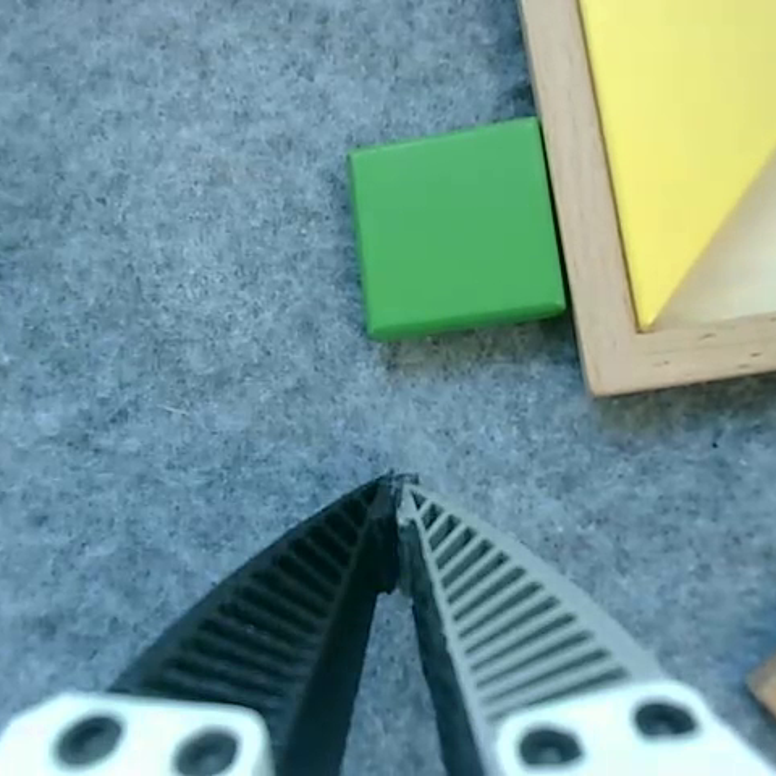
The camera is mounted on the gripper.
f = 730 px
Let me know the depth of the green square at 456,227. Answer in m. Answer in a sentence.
The green square at 456,227 has a depth from the camera of 0.123 m.

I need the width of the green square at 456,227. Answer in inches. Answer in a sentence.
To grasp the green square at 456,227, the gripper must open about 1.3 in.

